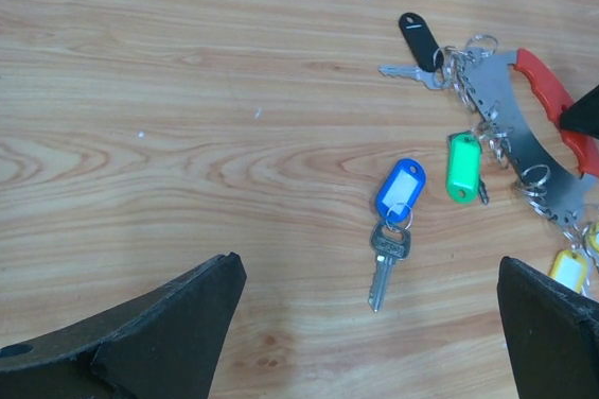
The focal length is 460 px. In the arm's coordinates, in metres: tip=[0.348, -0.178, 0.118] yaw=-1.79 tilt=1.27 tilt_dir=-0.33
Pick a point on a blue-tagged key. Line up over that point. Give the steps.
Blue-tagged key: pixel (402, 187)
Spot straight below the gripper: (293, 311)
Offset right in the picture ≈ 0.060 m
Offset up in the picture ≈ 0.079 m
Picture right, in the arm's axes = (cos(yaw), sin(yaw)) = (cos(-1.79), sin(-1.79)) = (-0.217, -0.976)
Picture up, in the arm's axes = (-sin(yaw), cos(yaw)) = (0.976, -0.217)
Move = offset right · picture right + offset up · picture up = 0.060 · (-0.217, -0.976) + 0.079 · (0.976, -0.217) = (0.064, -0.076) m
Goal = tip + move = (0.348, -0.178) + (0.064, -0.076) = (0.412, -0.254) m
Distance to move = √(0.064² + (-0.076)²) = 0.099 m
Lined up already (within 0.02 m)? 0.099 ≥ 0.02, so no
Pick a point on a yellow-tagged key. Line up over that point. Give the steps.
Yellow-tagged key: pixel (570, 263)
Spot straight below the gripper: (293, 311)
Offset right in the picture ≈ 0.191 m
Offset up in the picture ≈ 0.045 m
Picture right, in the arm's axes = (cos(yaw), sin(yaw)) = (cos(-1.79), sin(-1.79)) = (-0.217, -0.976)
Picture up, in the arm's axes = (-sin(yaw), cos(yaw)) = (0.976, -0.217)
Move = offset right · picture right + offset up · picture up = 0.191 · (-0.217, -0.976) + 0.045 · (0.976, -0.217) = (0.002, -0.196) m
Goal = tip + move = (0.348, -0.178) + (0.002, -0.196) = (0.350, -0.374) m
Distance to move = √(0.002² + (-0.196)²) = 0.196 m
Lined up already (within 0.02 m)? 0.196 ≥ 0.02, so no
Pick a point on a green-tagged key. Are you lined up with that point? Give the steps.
Green-tagged key: pixel (461, 186)
Spot straight below the gripper: (293, 311)
Offset right in the picture ≈ 0.102 m
Offset up in the picture ≈ 0.085 m
Picture right, in the arm's axes = (cos(yaw), sin(yaw)) = (cos(-1.79), sin(-1.79)) = (-0.217, -0.976)
Picture up, in the arm's axes = (-sin(yaw), cos(yaw)) = (0.976, -0.217)
Move = offset right · picture right + offset up · picture up = 0.102 · (-0.217, -0.976) + 0.085 · (0.976, -0.217) = (0.061, -0.118) m
Goal = tip + move = (0.348, -0.178) + (0.061, -0.118) = (0.409, -0.296) m
Distance to move = √(0.061² + (-0.118)²) = 0.133 m
Lined up (within 0.02 m)? 0.133 ≥ 0.02, so no
